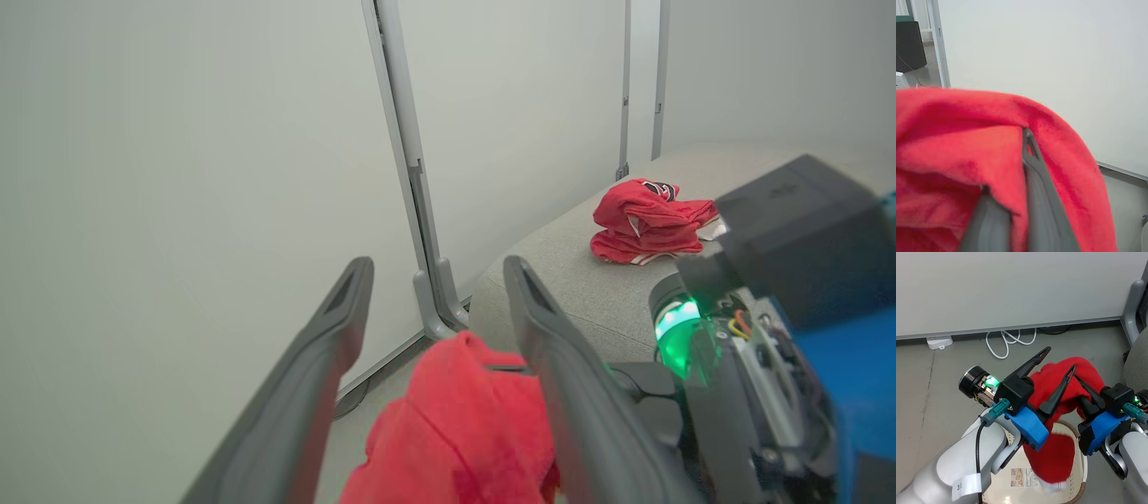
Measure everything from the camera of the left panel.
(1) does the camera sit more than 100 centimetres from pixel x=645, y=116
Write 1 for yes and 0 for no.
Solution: 1
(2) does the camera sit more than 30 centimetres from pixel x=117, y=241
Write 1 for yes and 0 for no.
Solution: 1
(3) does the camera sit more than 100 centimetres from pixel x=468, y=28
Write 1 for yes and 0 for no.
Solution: 0
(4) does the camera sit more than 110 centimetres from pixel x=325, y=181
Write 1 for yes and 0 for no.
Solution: 0
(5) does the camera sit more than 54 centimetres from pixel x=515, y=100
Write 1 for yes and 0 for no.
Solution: 1
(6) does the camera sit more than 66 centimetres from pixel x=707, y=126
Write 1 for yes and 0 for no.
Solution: 1
